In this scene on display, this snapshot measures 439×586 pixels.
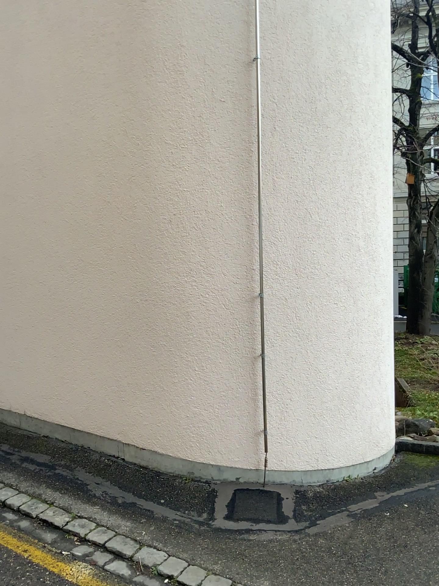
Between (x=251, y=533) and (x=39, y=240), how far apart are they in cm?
264

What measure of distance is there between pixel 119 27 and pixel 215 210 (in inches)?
55.9

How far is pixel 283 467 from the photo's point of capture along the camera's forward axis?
3342 mm

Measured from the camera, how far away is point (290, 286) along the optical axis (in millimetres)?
3248

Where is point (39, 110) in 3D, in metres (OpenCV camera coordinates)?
(-1.39, -1.36, 3.76)

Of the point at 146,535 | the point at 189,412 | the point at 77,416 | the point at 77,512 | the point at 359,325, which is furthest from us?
the point at 77,416

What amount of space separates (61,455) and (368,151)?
3212 millimetres

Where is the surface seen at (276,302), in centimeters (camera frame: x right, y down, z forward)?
(38, 10, 322)

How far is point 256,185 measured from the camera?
3164 millimetres

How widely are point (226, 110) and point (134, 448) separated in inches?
96.3

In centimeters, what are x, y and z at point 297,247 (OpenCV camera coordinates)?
(53, -26, 326)

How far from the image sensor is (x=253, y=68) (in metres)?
3.12

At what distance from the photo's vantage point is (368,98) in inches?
141

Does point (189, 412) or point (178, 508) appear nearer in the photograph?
point (178, 508)

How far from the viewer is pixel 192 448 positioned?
337 cm

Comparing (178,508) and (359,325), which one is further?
(359,325)

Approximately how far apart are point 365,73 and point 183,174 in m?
1.57

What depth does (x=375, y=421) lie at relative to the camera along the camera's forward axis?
3721 millimetres

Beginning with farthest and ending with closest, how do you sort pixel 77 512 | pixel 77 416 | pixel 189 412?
pixel 77 416, pixel 189 412, pixel 77 512

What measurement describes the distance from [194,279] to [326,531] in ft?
5.61

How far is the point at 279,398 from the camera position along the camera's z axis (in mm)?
3279

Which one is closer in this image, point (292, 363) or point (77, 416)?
point (292, 363)

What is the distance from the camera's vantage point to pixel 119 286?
349cm
